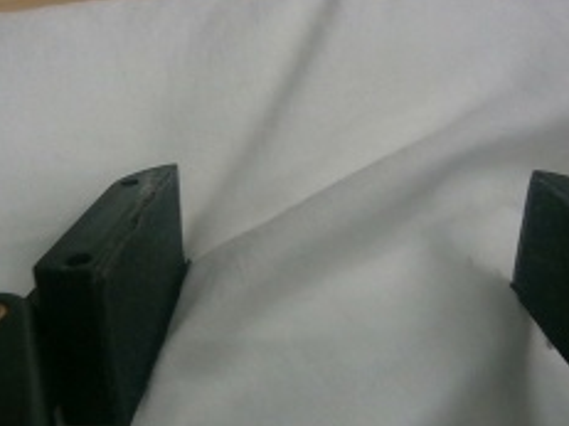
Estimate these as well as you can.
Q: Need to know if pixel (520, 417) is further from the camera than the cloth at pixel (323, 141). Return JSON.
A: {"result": false}
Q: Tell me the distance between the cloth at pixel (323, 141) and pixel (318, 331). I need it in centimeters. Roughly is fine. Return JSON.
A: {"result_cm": 7}
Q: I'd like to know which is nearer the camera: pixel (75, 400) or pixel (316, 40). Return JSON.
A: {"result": "pixel (75, 400)"}
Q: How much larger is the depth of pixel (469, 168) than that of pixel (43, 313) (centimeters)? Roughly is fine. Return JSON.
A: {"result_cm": 9}
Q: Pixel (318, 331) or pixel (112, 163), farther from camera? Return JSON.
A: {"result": "pixel (112, 163)"}
